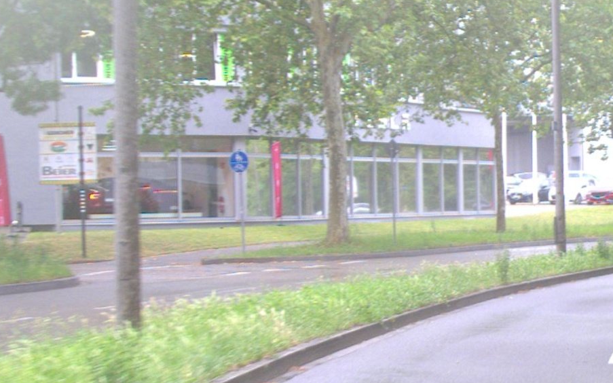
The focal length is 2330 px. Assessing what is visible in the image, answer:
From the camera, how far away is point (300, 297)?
26.9 metres

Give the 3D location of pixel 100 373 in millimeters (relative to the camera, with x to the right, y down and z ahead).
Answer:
(-1467, 1291, 16651)

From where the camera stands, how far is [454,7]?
69527mm

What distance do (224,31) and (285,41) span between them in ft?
9.44

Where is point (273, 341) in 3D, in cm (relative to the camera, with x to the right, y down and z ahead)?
(-31, 137, 2139)

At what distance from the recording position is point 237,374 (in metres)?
18.4

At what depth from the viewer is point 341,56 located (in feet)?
216

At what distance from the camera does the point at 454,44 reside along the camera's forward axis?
69.0 meters

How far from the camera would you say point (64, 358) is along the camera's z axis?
1834cm

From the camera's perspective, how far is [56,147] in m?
76.6

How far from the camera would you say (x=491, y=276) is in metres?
40.5

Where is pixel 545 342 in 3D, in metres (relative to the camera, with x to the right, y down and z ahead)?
(2.79, 1.76, 27.14)

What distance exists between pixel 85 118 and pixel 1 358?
59.6 metres

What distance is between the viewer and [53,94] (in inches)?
2546
